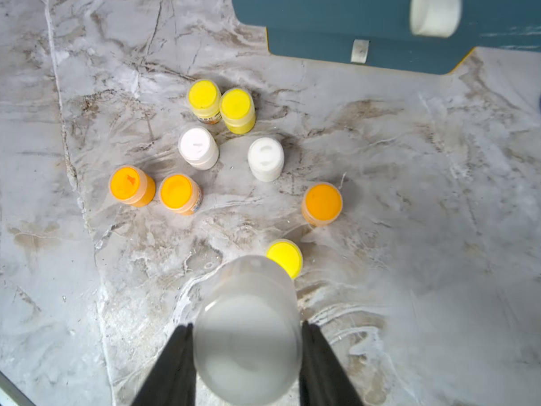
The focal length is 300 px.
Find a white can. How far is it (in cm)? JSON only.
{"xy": [196, 144], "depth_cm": 28.5}
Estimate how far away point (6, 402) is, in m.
0.276
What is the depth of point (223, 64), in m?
0.343
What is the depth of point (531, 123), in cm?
28.8
